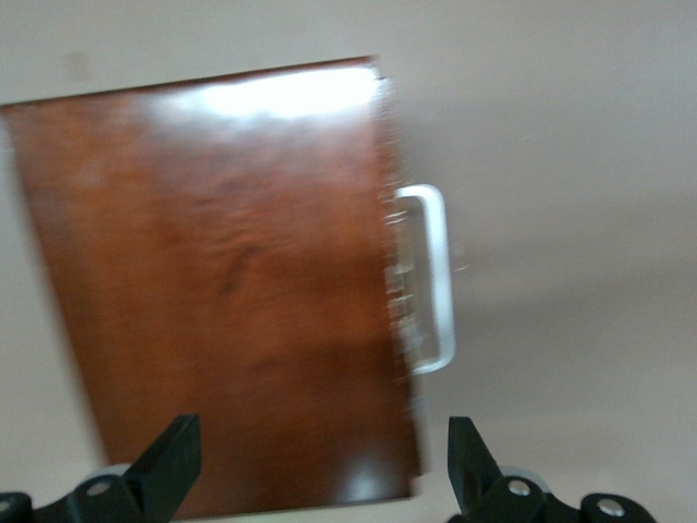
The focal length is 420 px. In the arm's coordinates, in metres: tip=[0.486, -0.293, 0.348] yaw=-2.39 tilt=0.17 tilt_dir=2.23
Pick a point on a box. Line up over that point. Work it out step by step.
Box: at (218, 283)
Spot straight below the gripper: (340, 298)
Offset right in the picture: about -0.090 m
Offset up in the picture: about 0.013 m
Picture right, in the arm's axes = (cos(yaw), sin(yaw)) = (cos(-2.39), sin(-2.39)) = (-0.731, -0.683)
Picture up, in the arm's axes = (-sin(yaw), cos(yaw)) = (0.683, -0.731)
Move = offset right * picture right + offset up * picture up = -0.090 * (-0.731, -0.683) + 0.013 * (0.683, -0.731) = (0.075, 0.052) m
Target = tip + move = (0.486, -0.293) + (0.075, 0.052) = (0.561, -0.241) m
Length of the move = sqrt(0.075^2 + 0.052^2) = 0.091 m
Already lined up (within 0.02 m)? 0.091 >= 0.02, so no
